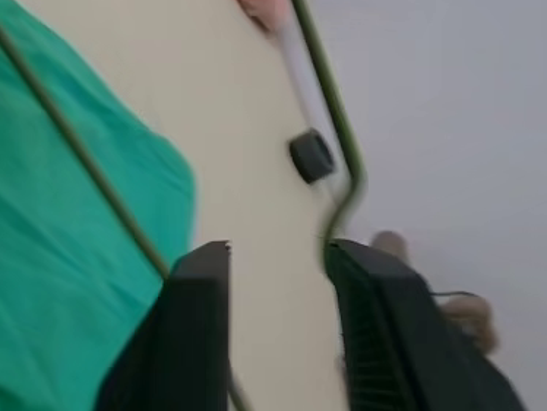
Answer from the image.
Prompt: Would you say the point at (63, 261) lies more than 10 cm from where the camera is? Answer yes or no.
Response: yes

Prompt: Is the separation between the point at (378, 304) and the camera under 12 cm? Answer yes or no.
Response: yes

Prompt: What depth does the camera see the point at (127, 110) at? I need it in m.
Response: 0.459 m.

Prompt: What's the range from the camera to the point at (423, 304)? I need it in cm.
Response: The camera is 7.6 cm from the point at (423, 304).

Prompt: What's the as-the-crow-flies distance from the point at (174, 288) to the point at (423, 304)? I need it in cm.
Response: That's roughly 3.3 cm.

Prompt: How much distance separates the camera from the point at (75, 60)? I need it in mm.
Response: 400 mm or so.

